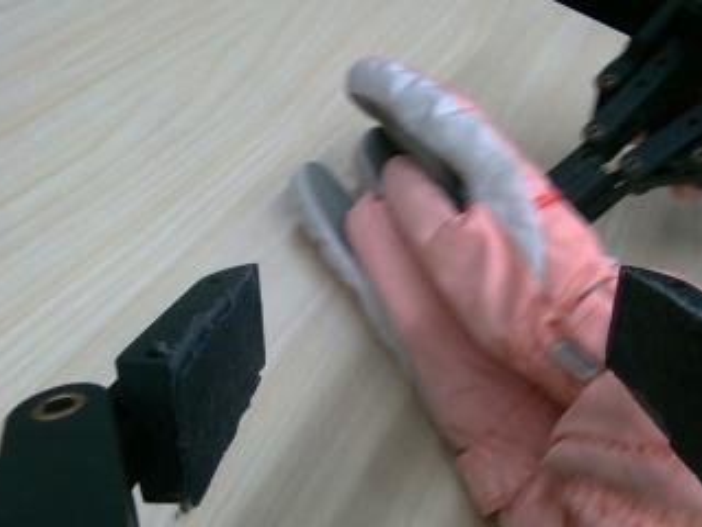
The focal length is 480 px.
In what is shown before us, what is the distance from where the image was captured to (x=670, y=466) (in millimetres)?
110

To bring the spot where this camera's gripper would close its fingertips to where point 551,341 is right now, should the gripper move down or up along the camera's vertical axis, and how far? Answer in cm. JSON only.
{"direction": "down", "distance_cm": 1.8}

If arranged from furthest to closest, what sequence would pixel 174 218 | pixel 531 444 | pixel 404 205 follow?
1. pixel 174 218
2. pixel 404 205
3. pixel 531 444

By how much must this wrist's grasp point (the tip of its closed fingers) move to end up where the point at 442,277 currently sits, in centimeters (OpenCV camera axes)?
(1.2, -0.1, 5.8)

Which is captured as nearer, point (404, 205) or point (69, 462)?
point (69, 462)

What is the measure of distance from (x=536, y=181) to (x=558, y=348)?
0.057 m

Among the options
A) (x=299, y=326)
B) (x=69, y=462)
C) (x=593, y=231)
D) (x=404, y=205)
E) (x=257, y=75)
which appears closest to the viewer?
(x=69, y=462)

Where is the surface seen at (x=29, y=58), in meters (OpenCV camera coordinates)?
(-0.177, -0.114, 0.277)

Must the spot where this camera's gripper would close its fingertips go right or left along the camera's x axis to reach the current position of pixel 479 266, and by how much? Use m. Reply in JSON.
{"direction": "right", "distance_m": 0.023}

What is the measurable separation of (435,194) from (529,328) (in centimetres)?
6.3

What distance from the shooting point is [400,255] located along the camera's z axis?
19.5 cm

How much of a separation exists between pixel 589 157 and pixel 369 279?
105 mm

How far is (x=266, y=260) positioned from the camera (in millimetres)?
225

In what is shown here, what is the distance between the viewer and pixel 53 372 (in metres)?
0.187

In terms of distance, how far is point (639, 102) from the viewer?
0.178m

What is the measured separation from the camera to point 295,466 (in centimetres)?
17.8

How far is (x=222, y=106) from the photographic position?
0.276 metres

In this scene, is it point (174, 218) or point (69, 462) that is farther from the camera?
point (174, 218)

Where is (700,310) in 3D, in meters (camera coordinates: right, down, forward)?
(0.056, 0.008, 0.070)

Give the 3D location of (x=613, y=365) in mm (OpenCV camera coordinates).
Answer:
(53, 21, 91)

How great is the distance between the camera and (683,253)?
0.257 metres

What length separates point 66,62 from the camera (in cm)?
27.9

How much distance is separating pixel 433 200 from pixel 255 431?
0.363 ft

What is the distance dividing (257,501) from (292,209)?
0.434 feet

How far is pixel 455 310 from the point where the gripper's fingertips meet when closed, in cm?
6.1

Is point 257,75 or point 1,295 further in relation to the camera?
point 257,75

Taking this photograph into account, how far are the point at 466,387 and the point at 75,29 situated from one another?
11.87 inches
